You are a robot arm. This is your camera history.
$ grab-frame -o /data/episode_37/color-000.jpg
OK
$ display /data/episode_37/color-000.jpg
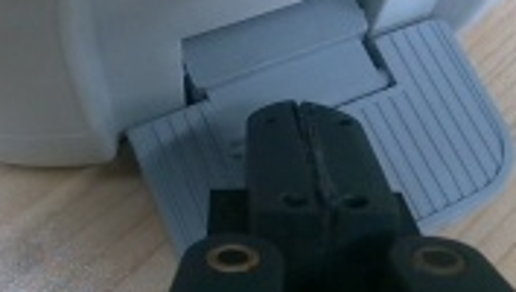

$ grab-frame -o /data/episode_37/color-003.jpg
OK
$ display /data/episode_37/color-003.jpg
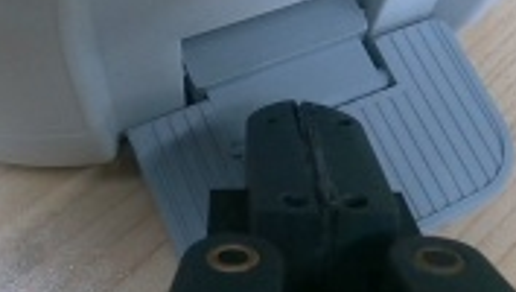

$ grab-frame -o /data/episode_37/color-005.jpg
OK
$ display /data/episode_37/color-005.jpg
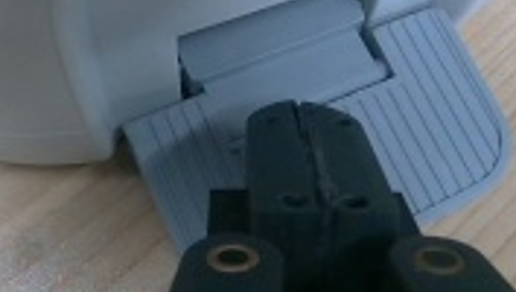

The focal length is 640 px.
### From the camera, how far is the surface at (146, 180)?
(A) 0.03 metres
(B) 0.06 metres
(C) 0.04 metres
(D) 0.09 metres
D

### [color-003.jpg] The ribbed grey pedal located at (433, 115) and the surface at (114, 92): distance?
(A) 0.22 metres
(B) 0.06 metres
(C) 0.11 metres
B

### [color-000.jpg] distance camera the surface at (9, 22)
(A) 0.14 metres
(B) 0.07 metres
B

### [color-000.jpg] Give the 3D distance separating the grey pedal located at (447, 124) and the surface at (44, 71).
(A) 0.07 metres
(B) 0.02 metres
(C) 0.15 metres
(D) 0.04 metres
A

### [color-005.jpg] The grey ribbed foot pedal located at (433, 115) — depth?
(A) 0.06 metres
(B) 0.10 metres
B

